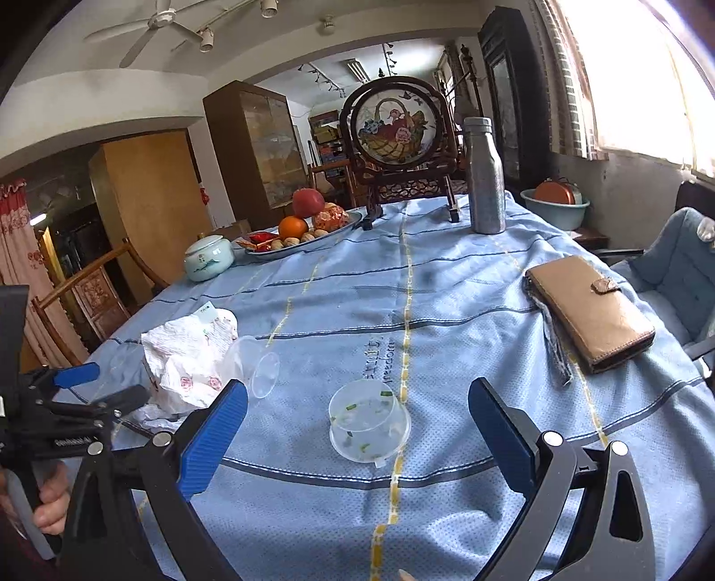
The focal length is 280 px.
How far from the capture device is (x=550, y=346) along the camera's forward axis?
0.186 meters

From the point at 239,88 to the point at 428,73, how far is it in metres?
3.310

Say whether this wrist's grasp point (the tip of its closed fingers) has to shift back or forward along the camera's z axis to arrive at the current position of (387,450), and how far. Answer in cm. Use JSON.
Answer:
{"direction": "forward", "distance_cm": 2.6}

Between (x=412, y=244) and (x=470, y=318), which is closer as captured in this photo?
(x=470, y=318)

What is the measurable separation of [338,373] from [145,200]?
2367 mm

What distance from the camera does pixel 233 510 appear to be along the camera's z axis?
0.129 meters

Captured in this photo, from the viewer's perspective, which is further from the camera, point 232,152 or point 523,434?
point 232,152

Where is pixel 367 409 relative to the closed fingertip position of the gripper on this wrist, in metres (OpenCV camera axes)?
(0.004, 0.028, 0.030)

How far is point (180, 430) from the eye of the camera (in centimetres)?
6.8

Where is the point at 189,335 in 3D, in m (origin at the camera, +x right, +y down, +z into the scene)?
(-0.161, 0.030, 0.224)

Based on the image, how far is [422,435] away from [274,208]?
2525 mm

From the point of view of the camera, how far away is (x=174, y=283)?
25.14 inches

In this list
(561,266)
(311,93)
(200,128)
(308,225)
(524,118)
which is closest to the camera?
(561,266)

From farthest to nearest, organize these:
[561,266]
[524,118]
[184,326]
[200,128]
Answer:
[200,128] → [524,118] → [561,266] → [184,326]

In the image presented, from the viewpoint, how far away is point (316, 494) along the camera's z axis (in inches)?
5.46

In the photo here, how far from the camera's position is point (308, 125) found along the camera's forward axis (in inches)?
173.00

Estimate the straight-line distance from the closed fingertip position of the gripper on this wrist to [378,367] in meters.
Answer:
0.102

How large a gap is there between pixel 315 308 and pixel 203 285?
376 mm

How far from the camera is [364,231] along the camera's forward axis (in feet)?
1.981

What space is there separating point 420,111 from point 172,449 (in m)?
0.657

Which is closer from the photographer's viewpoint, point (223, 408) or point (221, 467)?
point (223, 408)

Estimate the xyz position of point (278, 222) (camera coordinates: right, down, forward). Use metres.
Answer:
(-0.747, -0.755, 2.398)

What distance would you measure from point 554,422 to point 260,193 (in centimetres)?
261.4

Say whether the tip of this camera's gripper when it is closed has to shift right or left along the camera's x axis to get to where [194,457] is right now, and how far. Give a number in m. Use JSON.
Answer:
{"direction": "left", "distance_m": 0.051}

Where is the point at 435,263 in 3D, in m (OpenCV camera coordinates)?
(0.108, -0.057, 0.377)

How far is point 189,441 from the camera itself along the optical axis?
64 mm

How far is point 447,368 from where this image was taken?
0.681 feet
